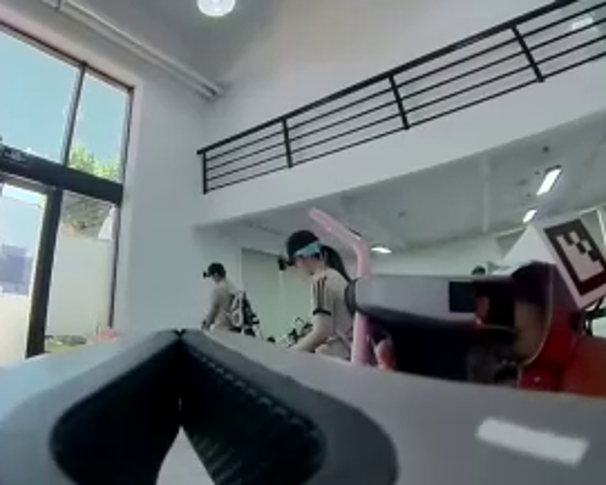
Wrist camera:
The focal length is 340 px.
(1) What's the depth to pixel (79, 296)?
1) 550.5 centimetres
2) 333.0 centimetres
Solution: 2) 333.0 centimetres
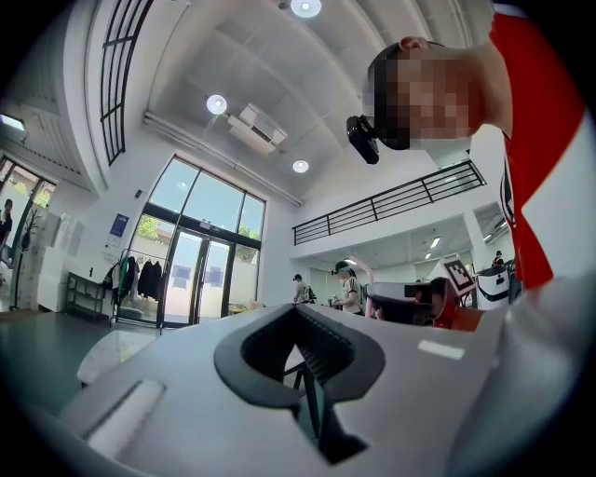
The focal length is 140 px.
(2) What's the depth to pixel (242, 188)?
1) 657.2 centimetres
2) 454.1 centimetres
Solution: 2) 454.1 centimetres
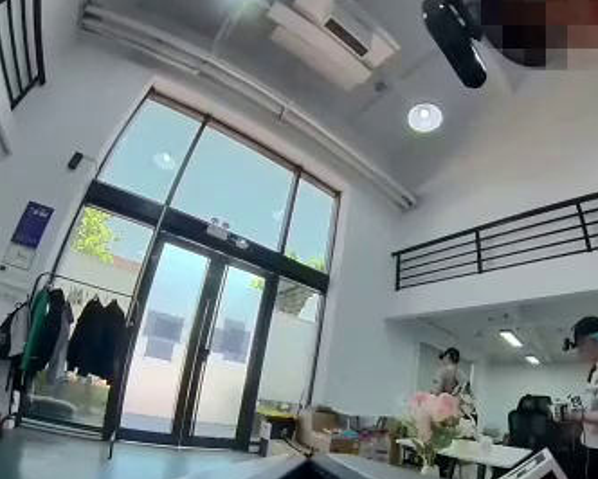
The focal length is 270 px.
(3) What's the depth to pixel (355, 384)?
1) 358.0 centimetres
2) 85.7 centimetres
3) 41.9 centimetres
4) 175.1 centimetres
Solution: 1) 358.0 centimetres
